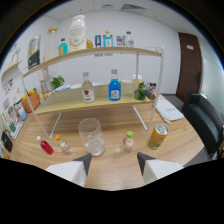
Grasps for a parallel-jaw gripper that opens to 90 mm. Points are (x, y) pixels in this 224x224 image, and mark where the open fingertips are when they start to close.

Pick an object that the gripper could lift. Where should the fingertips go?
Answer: [[120, 140], [137, 139]]

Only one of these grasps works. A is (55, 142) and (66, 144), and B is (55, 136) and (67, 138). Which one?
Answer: A

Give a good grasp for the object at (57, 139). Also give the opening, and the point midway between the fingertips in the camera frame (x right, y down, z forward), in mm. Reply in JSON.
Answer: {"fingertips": [[57, 145], [65, 139]], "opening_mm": 40, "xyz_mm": [-177, 104, 255]}

